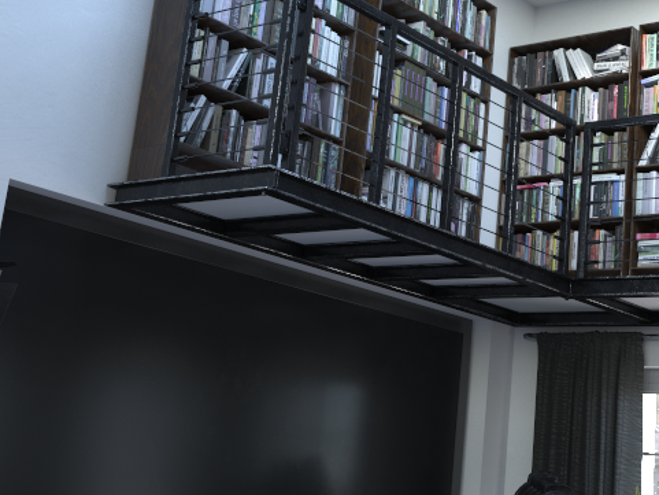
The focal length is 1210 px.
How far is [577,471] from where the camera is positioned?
269 inches

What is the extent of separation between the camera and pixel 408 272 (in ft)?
20.3

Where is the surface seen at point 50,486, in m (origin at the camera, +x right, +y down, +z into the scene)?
(-1.11, 0.95, 5.03)

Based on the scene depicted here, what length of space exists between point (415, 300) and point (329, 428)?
93cm

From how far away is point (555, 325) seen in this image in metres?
7.19

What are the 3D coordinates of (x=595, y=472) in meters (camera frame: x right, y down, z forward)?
(1.47, 1.23, 6.76)

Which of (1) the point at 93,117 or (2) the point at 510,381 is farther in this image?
(2) the point at 510,381

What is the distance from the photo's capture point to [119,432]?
17.4 ft

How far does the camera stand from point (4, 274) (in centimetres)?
489

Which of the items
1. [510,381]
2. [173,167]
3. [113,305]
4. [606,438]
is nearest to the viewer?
[173,167]

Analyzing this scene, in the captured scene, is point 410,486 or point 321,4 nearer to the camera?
point 321,4

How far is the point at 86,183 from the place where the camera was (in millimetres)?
5059

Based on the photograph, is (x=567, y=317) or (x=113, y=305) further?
(x=567, y=317)

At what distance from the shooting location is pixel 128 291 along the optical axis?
5.35 meters

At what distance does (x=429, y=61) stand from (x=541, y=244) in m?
1.40

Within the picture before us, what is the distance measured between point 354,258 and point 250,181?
1.28 meters

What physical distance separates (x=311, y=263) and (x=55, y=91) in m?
1.62

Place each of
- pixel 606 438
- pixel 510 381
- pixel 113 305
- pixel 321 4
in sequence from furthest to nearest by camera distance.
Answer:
pixel 510 381 > pixel 606 438 > pixel 321 4 > pixel 113 305

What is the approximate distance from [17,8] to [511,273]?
8.25ft

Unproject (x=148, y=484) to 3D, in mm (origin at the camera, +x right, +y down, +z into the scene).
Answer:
(-778, 1017, 5405)

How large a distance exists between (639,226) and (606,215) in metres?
0.20

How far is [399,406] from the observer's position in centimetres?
673

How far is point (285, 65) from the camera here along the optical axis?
4629 mm
